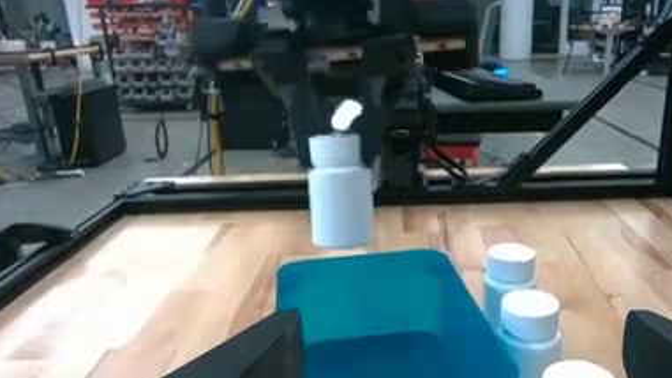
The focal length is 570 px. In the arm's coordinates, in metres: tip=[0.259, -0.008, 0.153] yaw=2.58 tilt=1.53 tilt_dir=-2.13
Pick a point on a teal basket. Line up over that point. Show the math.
Teal basket: at (381, 361)
Spot straight below the gripper: below the picture
Gap right in the picture ~ -0.039 m
Gap up in the picture ~ 0.276 m
Picture right, in the arm's axes = (cos(yaw), sin(yaw)) = (cos(2.58), sin(2.58)) = (-0.846, 0.533)
Picture up, in the arm's axes = (-sin(yaw), cos(yaw)) = (-0.533, -0.846)
Move = gap right * picture right + gap up * picture up = -0.039 * (-0.846, 0.533) + 0.276 * (-0.533, -0.846) = (-0.114, -0.254) m
Goal = tip + move = (0.259, -0.008) + (-0.114, -0.254) = (0.145, -0.262) m
Length of the move = sqrt((-0.114)**2 + (-0.254)**2) = 0.278 m
Lined up before the move (within 0.02 m)? 0.278 >= 0.02, so no
